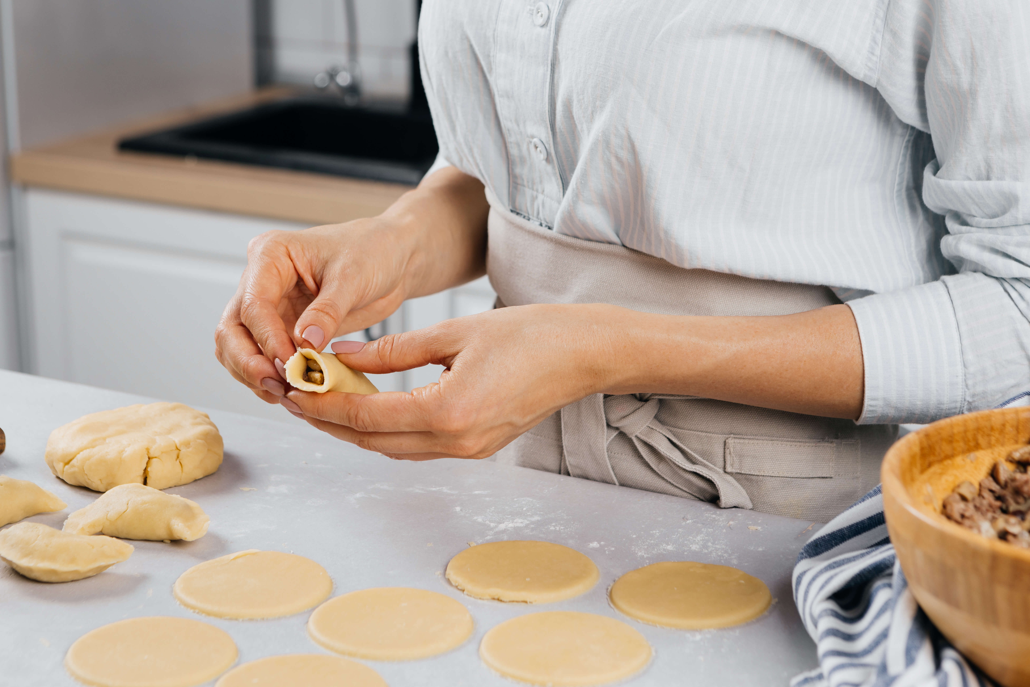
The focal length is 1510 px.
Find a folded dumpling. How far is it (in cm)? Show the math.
Pixel: (140, 515)
Edges: (69, 515), (209, 518)
Apparent size = √((209 − 69)² + (518 − 515)²) = 140 px
Physical size ≈ 7.8 cm
Distance = focal length × physical size / apparent size = 1510 × 7.8 / 140 = 84.1 cm
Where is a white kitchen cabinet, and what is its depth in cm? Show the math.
Pixel: (159, 296)
Edges: (31, 275), (488, 308)
Apparent size = √((488 − 31)² + (308 − 275)²) = 458 px
Physical size ≈ 48.7 cm
Distance = focal length × physical size / apparent size = 1510 × 48.7 / 458 = 160.6 cm
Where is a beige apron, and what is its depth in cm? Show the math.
Pixel: (679, 421)
Edges: (487, 251), (849, 505)
Apparent size = √((849 − 487)² + (505 − 251)²) = 442 px
Physical size ≈ 27.1 cm
Distance = focal length × physical size / apparent size = 1510 × 27.1 / 442 = 92.6 cm
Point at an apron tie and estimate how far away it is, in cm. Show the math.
Pixel: (647, 439)
Edges: (560, 412), (750, 499)
Apparent size = √((750 − 560)² + (499 − 412)²) = 209 px
Physical size ≈ 12.9 cm
Distance = focal length × physical size / apparent size = 1510 × 12.9 / 209 = 93.2 cm
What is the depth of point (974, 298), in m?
0.83
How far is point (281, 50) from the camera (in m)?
1.98
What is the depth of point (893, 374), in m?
0.84
